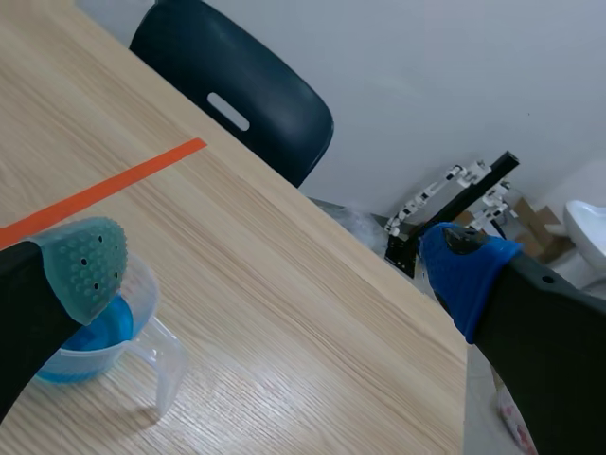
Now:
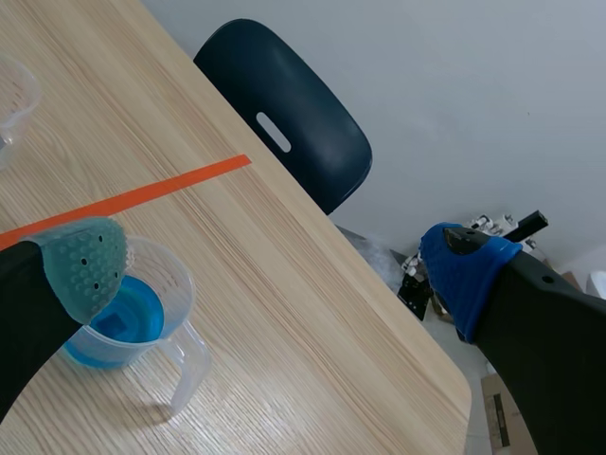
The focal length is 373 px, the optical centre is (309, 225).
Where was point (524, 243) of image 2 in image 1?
[498, 185]
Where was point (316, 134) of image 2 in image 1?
[272, 106]
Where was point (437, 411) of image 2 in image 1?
[435, 362]
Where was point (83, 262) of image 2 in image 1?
on the gripper
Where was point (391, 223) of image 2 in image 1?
[367, 187]
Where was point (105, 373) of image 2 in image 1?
[79, 386]
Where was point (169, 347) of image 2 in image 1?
[138, 348]
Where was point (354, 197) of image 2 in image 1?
[326, 167]
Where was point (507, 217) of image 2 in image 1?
[479, 163]
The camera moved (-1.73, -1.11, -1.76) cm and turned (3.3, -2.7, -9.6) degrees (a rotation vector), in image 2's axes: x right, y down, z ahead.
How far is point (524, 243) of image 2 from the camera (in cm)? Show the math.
Match in image 1: (498, 185)
Lens distortion: small
Corrected for the turn = (498, 185) rotated by (-3.3, 2.7, 9.6) degrees = (523, 240)
Shift in y = 240 − 243 = -3 px, too small to triangulate
Depth ≈ 167.7 cm
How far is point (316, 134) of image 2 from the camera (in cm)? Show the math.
Match in image 1: (272, 106)
Lens distortion: small
Corrected for the turn = (272, 106) rotated by (-3.3, 2.7, 9.6) degrees = (308, 126)
Shift in x = 308 − 316 = -8 px, too small to triangulate
Depth ≈ 75.9 cm
